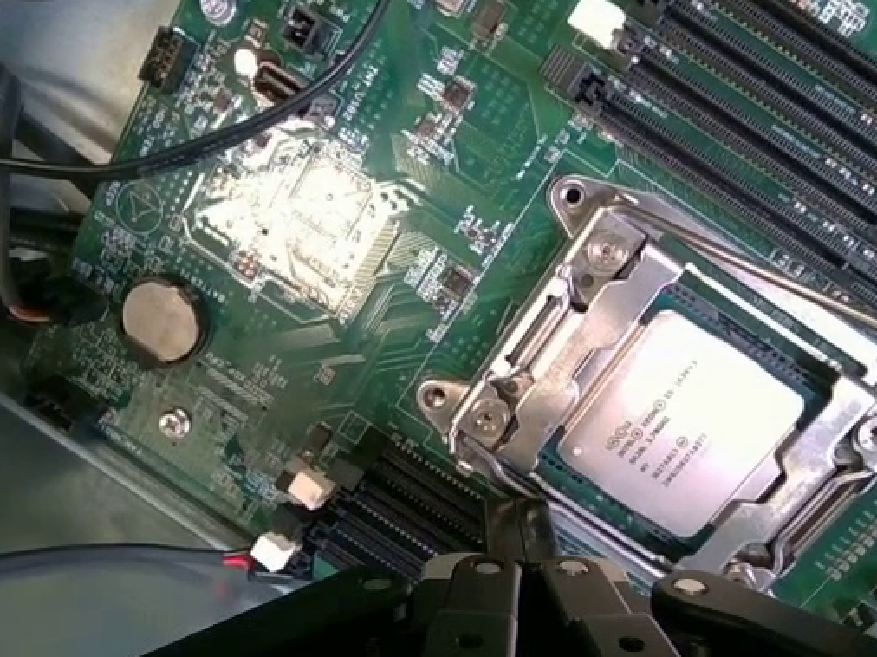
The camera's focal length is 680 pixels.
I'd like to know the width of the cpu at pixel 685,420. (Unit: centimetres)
~3.8 centimetres
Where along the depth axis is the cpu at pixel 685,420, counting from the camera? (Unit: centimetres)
~14.7 centimetres
